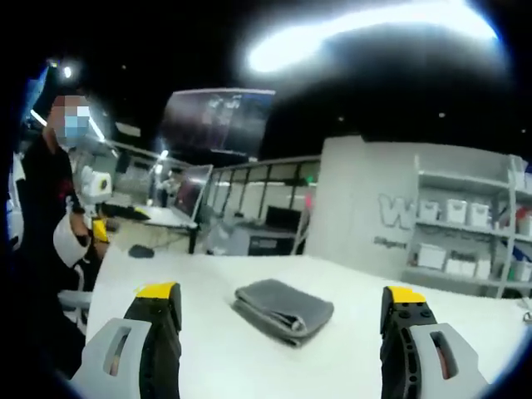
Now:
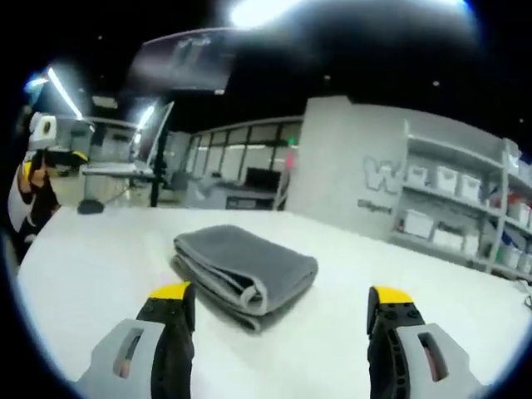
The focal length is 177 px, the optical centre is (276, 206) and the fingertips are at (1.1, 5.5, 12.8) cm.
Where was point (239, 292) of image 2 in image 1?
[289, 324]
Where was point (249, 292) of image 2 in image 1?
[296, 324]
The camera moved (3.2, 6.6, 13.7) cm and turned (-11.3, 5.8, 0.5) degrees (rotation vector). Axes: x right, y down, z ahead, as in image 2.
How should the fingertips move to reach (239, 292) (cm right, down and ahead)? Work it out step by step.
In image 1: (289, 324)
Lens distortion: too large to triangulate
Depth: about 17.2 cm
Right of the camera: about -4.0 cm
Down from the camera: about 9.2 cm
From the fingertips = (right, down, depth) - fingertips = (-4.0, 9.2, 17.2) - (1.1, 5.5, 12.8) = (-5.1, 3.7, 4.4) cm
Would closing now pinch that exact spot? no
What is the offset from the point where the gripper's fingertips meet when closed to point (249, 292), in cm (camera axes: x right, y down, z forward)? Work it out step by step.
In image 1: (296, 324)
Lens distortion: too large to triangulate
Depth: about 14.8 cm
Right of the camera: about -2.5 cm
Down from the camera: about 7.9 cm
From the fingertips = (right, down, depth) - fingertips = (-2.5, 7.9, 14.8) - (1.1, 5.5, 12.8) = (-3.6, 2.4, 2.0) cm
Would closing now pinch that exact spot? no
